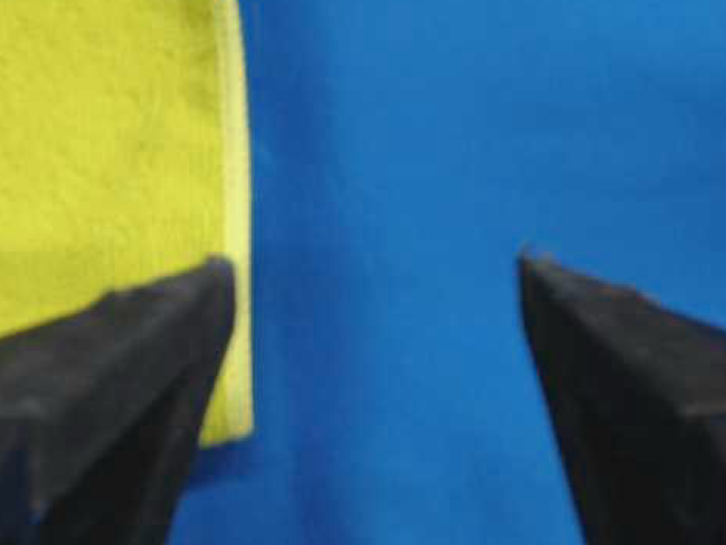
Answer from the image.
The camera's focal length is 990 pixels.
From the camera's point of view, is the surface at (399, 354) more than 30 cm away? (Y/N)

N

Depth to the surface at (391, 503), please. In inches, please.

about 7.3 in

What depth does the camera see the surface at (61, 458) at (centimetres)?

about 9.5 cm

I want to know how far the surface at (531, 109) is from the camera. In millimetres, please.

about 200 mm

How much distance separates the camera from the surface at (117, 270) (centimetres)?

about 18.3 cm

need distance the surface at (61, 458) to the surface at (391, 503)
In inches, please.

about 3.9 in

